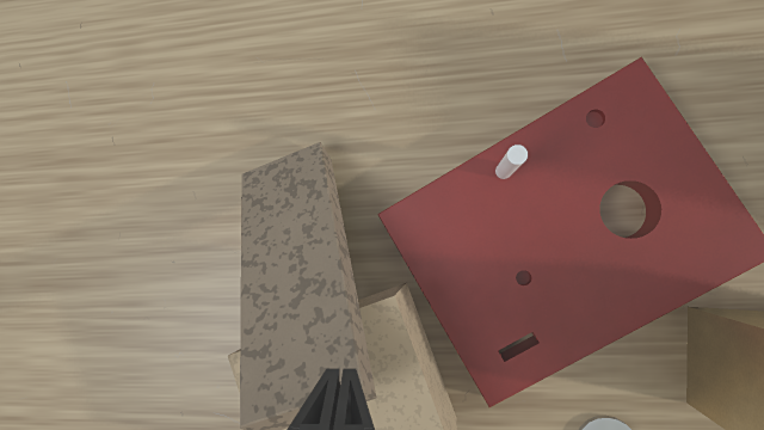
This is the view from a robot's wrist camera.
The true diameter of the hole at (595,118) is 0.8 cm.
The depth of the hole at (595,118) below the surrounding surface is 0.4 cm.
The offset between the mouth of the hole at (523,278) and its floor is 0.5 cm.
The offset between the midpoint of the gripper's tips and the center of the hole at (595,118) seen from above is 12.3 cm.
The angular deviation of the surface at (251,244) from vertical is 55 deg.
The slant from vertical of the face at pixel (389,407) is 90 deg.
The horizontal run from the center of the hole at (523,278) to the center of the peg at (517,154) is 4.5 cm.
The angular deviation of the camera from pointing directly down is 9 deg.
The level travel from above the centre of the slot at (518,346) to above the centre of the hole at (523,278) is 2.8 cm.
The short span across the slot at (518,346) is 0.5 cm.
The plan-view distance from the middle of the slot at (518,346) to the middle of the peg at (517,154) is 7.3 cm.
